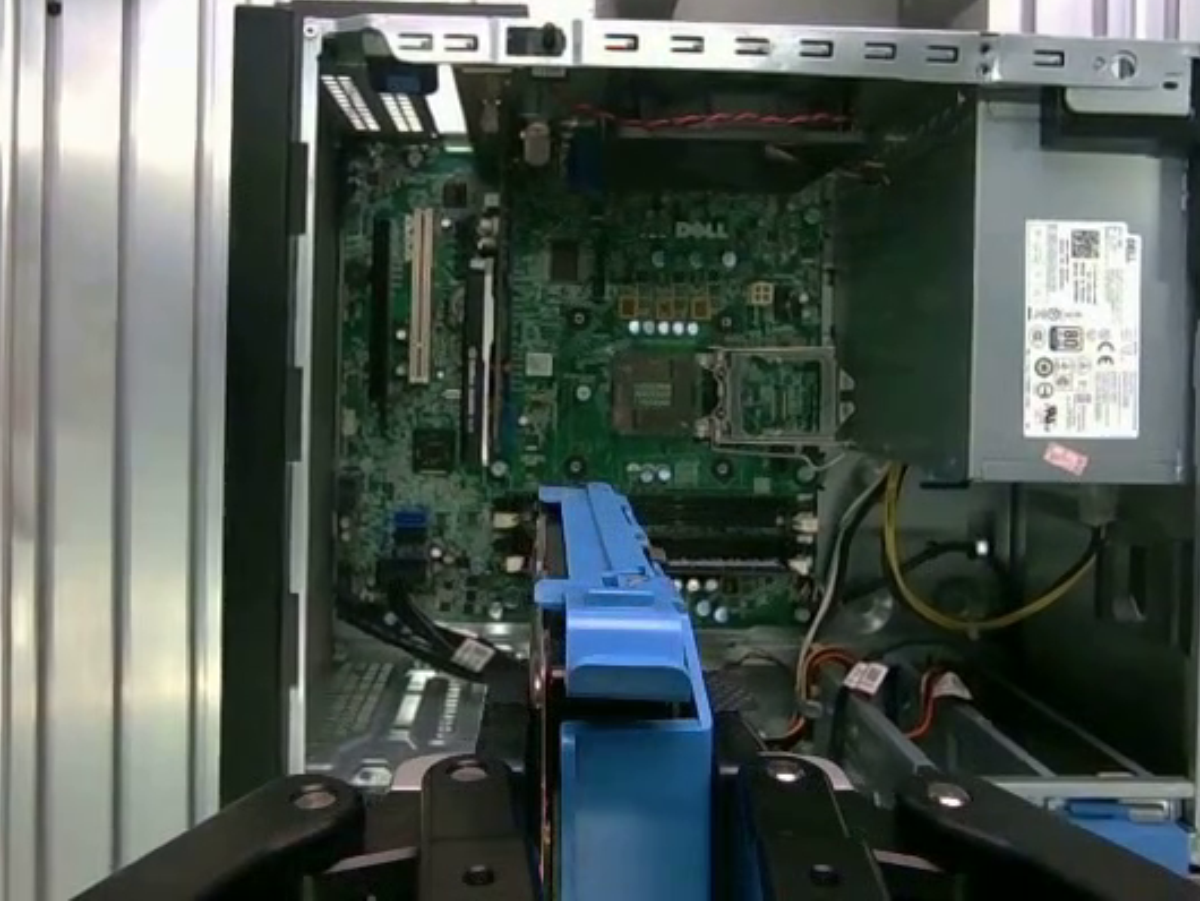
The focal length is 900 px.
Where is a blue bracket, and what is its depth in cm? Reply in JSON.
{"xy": [635, 764], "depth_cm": 12.6}
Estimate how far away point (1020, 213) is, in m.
0.320
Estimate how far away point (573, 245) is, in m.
0.455
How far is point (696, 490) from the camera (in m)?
0.458
